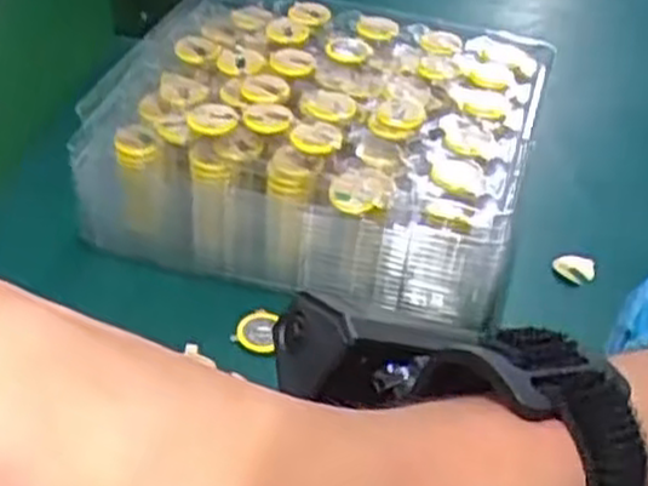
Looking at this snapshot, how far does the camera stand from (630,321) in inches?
10.69

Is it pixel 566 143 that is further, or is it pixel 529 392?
pixel 566 143

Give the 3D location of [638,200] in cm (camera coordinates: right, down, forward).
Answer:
(16.2, -2.2, 46.2)

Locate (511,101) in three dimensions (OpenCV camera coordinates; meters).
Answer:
(0.077, -0.058, 0.372)

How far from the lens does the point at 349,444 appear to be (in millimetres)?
162

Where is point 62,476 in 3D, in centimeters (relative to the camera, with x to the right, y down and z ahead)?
(-3.9, 3.5, 13.2)

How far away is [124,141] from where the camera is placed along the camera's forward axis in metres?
0.349

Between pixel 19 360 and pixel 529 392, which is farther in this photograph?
pixel 529 392

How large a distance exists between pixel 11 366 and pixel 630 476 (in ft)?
0.406

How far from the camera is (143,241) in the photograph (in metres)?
0.362

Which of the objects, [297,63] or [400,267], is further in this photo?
[297,63]

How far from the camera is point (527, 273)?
0.383 metres

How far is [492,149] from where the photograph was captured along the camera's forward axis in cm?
34.1

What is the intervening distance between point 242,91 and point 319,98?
1.20 inches

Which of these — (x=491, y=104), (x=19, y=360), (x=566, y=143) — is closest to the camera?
(x=19, y=360)

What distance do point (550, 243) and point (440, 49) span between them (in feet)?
0.321

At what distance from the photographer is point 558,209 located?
16.45 inches

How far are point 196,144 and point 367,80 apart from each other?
0.082m

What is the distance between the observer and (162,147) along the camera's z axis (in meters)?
0.348

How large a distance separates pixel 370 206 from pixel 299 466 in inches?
7.24

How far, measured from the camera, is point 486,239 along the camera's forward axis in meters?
0.320

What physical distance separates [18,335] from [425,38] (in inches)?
11.88

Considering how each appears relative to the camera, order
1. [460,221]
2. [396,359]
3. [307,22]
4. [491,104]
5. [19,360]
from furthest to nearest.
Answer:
[307,22]
[491,104]
[460,221]
[396,359]
[19,360]
